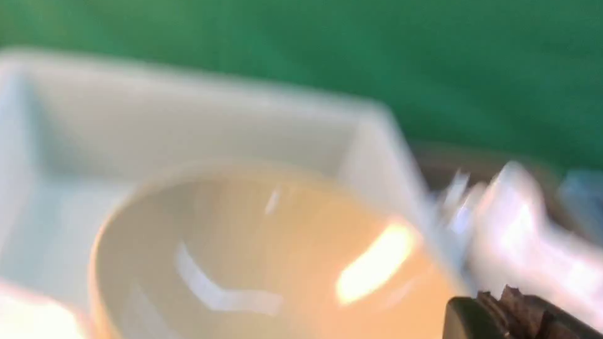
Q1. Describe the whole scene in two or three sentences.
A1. A shiny tan bowl fills much of the foreground, in front of a white, box-like container. Some blurry whitish items are to the right, and a green surface spans the background. A dark gripper tip shows at the bottom right, and most of the view is out of focus.

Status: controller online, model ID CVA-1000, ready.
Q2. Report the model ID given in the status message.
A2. CVA-1000

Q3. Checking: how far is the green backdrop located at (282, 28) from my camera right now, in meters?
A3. 0.573 m

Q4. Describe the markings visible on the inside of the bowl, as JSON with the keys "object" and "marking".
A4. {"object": "bowl", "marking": "bright, glossy light reflections"}

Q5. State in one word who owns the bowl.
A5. Unknown

